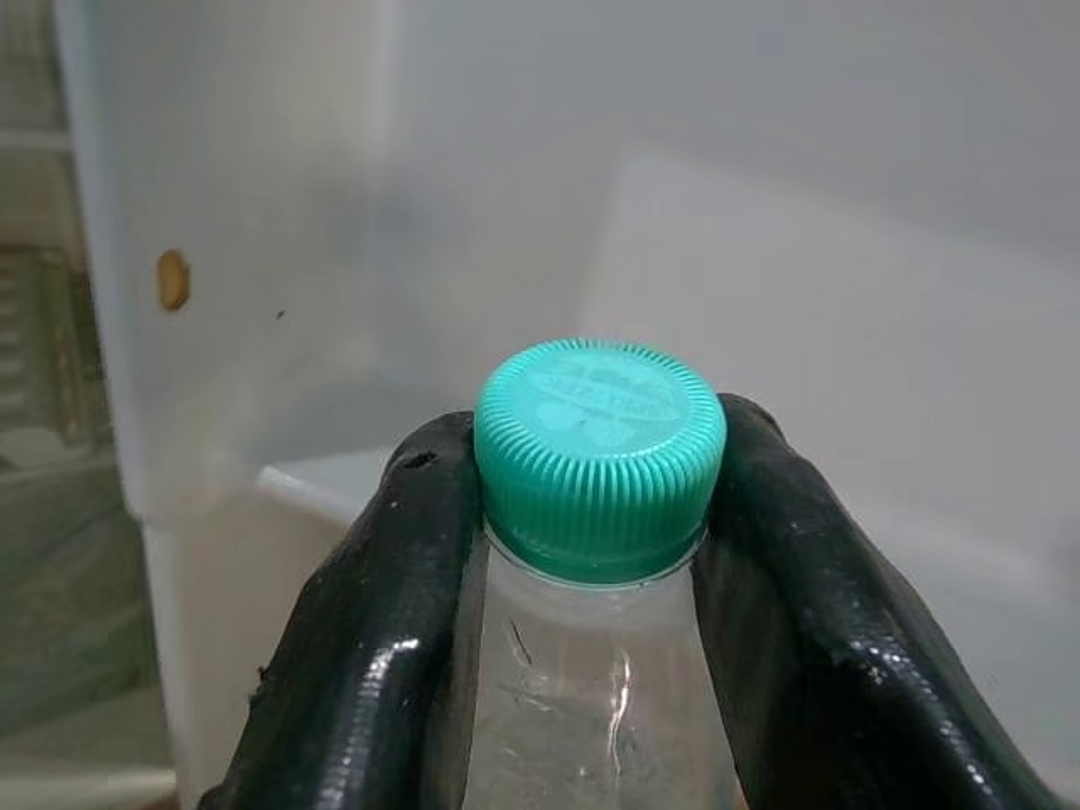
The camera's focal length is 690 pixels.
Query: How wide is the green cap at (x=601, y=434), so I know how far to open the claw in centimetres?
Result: Roughly 2.8 cm.
